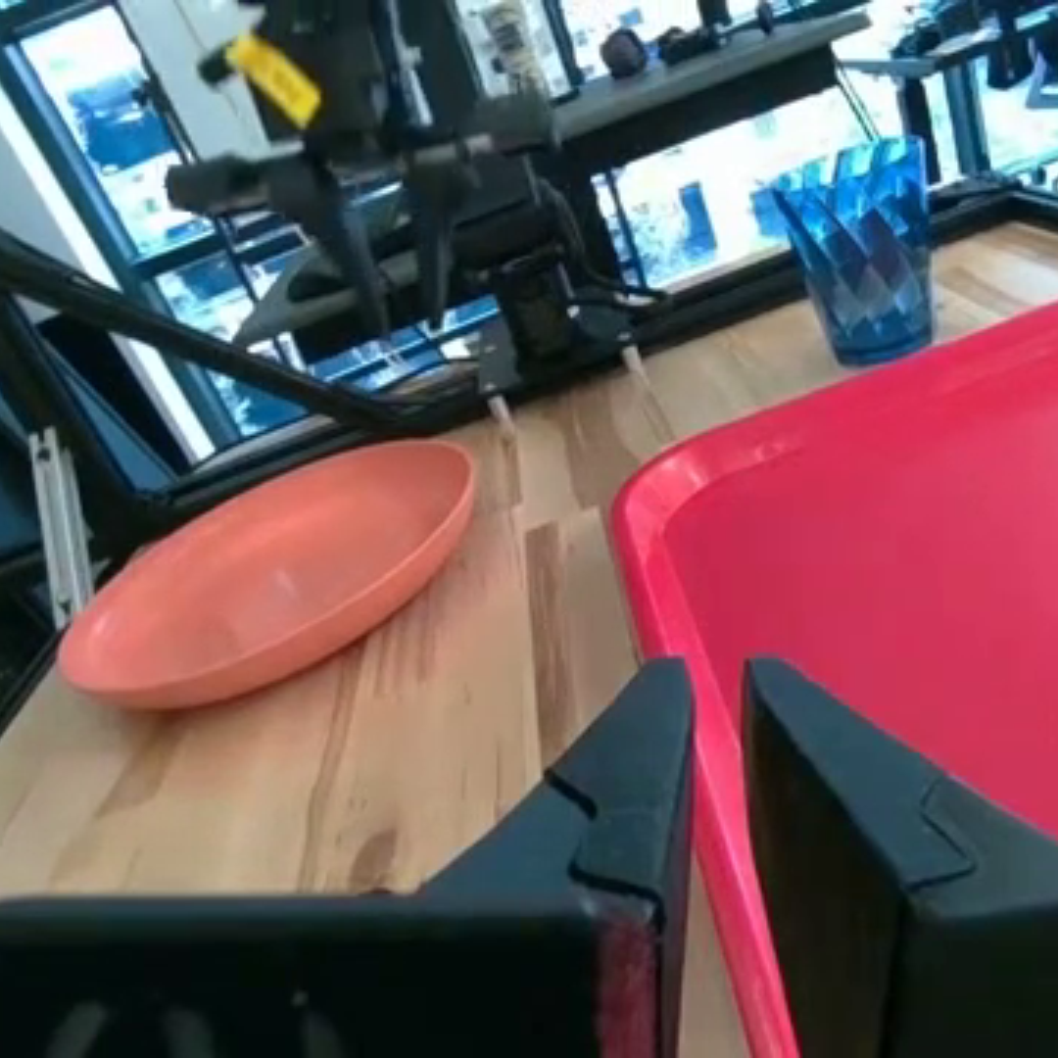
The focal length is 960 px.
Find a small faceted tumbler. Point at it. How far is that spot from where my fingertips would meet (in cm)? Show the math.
Where the fingertips would meet: pixel (724, 695), depth ≈ 10.9 cm
Small faceted tumbler: pixel (853, 201), depth ≈ 54.4 cm
Ahead = object depth - fingertip depth = 54.4 - 10.9 = 43.5 cm
Right of the fingertips ≈ 11.6 cm
Down from the fingertips ≈ -20.8 cm
Distance = √(ahead² + right² + down²) = √(43.5² + 11.6² + (-20.8)²) = 49.6 cm
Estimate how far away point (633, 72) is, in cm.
132.6
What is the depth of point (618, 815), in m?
0.068
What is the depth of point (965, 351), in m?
0.509
